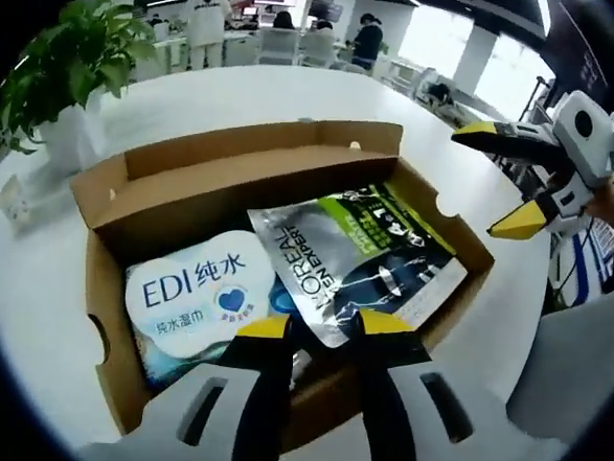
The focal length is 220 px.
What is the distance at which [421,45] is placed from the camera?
3167 millimetres

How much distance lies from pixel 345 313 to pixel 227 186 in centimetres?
11.2

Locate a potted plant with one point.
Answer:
(64, 53)

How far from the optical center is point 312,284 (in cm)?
13.3

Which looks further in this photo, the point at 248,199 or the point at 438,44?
the point at 438,44

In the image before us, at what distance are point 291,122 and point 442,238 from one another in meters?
0.251

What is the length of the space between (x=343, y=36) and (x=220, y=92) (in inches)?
238.27

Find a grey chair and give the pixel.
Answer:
[582, 372]

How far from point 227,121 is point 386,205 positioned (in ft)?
1.097

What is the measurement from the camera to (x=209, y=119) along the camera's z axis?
36.5 centimetres

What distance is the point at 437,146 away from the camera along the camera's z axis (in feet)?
1.634

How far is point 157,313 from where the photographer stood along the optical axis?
0.106m

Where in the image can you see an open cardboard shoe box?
[236,179]

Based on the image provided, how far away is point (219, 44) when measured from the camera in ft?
5.490

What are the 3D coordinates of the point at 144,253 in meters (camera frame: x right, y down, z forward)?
(-0.124, 0.019, 0.136)

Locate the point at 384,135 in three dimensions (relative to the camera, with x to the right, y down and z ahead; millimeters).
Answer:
(91, -112, 233)

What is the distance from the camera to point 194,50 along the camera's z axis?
157.4cm

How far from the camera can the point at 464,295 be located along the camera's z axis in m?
0.141

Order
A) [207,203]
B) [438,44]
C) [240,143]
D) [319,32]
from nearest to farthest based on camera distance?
1. [207,203]
2. [240,143]
3. [319,32]
4. [438,44]

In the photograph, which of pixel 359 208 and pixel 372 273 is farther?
pixel 359 208
